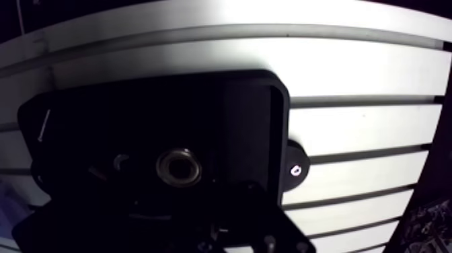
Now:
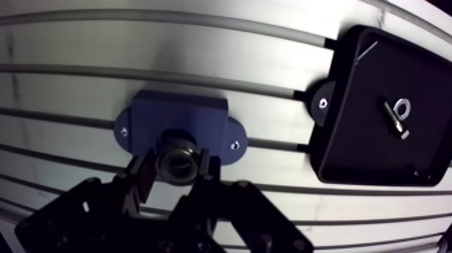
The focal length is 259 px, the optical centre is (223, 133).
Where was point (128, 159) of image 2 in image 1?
out of view
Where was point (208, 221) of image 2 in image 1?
on the gripper
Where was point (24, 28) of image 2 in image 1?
out of view
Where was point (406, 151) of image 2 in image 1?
hidden
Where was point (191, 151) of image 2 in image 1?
moved
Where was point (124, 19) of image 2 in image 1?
out of view
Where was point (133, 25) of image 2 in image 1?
out of view
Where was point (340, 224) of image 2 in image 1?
out of view
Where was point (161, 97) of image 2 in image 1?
out of view
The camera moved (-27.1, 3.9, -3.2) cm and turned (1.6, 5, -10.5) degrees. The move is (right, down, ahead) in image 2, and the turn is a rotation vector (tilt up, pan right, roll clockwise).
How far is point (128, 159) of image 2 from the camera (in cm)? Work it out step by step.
In image 1: out of view, so can't triangulate
Depth by eye ~ 23.9 cm
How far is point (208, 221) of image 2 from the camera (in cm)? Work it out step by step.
In image 1: it moves with the camera, so can't triangulate
Depth by eye ~ 10.9 cm
